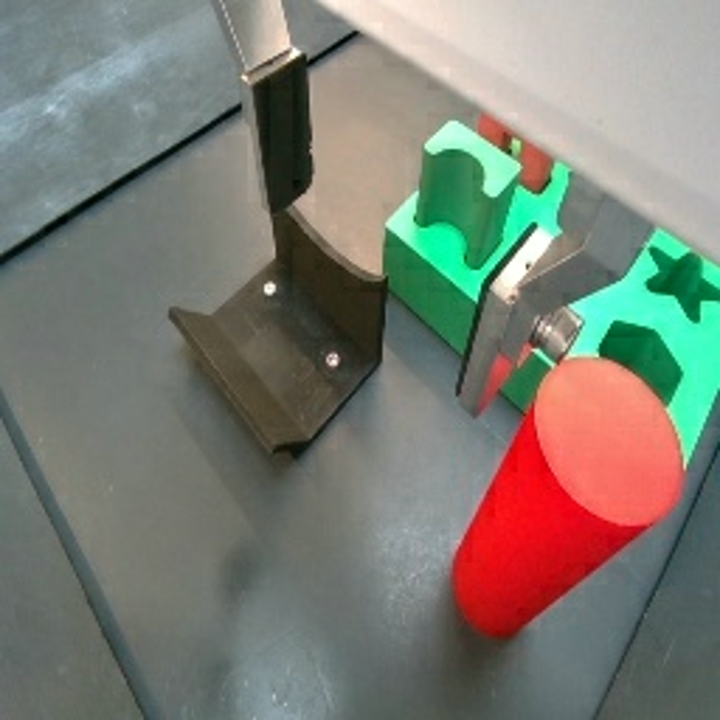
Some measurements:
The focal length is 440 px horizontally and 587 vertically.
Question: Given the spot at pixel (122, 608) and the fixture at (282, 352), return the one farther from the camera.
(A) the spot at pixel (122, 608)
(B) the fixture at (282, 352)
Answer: (B) the fixture at (282, 352)

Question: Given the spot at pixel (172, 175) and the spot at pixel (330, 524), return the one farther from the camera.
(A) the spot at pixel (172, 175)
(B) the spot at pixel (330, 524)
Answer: (A) the spot at pixel (172, 175)

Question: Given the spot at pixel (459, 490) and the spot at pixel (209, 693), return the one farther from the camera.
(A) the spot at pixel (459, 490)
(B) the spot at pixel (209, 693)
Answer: (A) the spot at pixel (459, 490)

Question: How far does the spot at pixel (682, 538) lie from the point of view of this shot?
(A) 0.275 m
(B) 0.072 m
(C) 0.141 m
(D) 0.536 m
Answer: (A) 0.275 m

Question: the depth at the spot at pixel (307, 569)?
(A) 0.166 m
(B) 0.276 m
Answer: (B) 0.276 m

